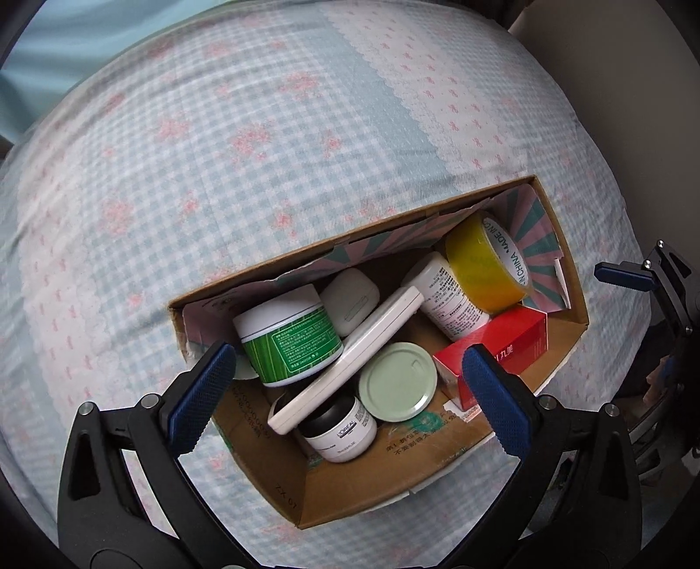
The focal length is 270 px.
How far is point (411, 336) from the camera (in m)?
0.21
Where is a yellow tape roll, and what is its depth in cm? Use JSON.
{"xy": [481, 262], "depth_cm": 18.5}
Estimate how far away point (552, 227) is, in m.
0.18
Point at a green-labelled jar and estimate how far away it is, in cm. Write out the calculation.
Position in the image: (291, 334)
Endpoints: (270, 299), (307, 376)
Span in the image = sqrt((307 - 270)**2 + (376 - 299)**2) = 85 px
Actual span ~ 4.7 cm
Distance from the camera = focal length * actual span / span in the image = 270 * 4.7 / 85 = 14.9 cm
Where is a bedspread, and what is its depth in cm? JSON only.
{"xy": [218, 152], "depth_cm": 17.6}
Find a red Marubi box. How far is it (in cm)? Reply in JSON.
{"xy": [498, 345], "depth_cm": 17.1}
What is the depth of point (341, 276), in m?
0.18
